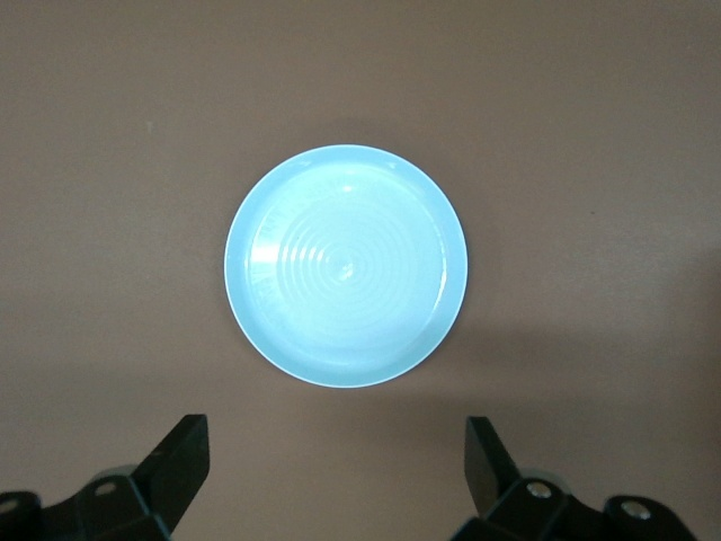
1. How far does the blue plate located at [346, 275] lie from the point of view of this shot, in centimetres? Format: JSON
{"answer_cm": 34.6}
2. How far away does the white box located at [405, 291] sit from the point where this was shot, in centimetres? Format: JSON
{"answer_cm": null}
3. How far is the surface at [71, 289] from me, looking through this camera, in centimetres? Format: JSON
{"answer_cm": 35.1}
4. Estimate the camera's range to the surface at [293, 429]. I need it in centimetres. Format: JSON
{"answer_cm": 34.7}
